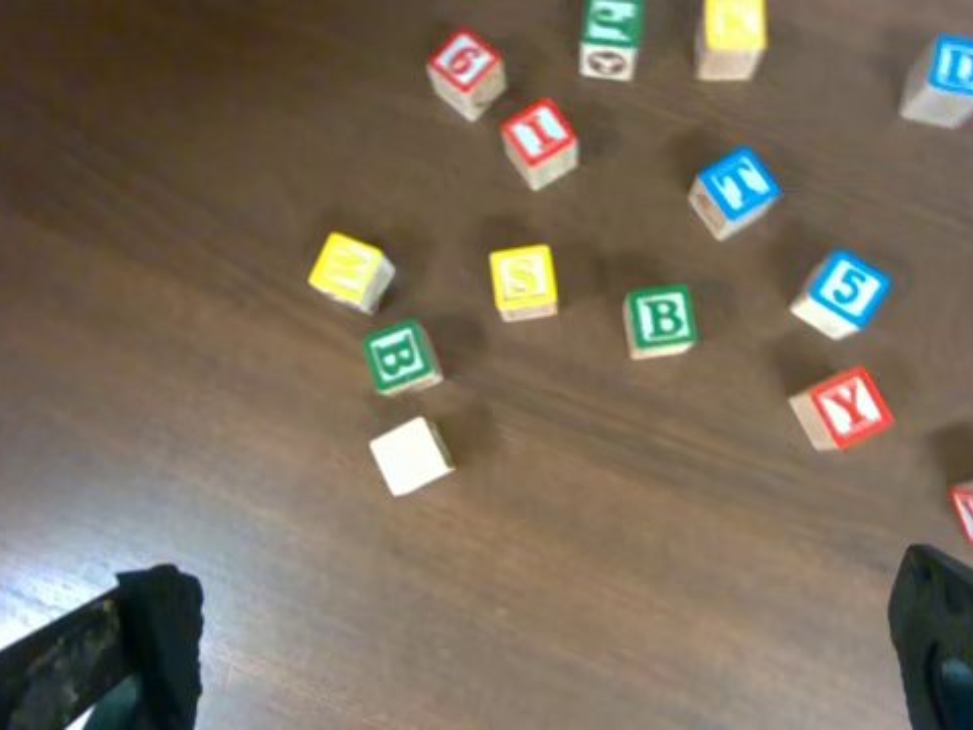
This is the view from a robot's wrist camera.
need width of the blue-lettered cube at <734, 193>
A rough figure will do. Approx. 0.04 m.
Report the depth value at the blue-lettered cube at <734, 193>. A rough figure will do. Approx. 0.34 m.
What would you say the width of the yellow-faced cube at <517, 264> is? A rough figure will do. Approx. 0.03 m.
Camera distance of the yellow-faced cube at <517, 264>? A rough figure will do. Approx. 0.34 m.
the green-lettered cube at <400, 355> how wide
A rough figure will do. Approx. 0.03 m.
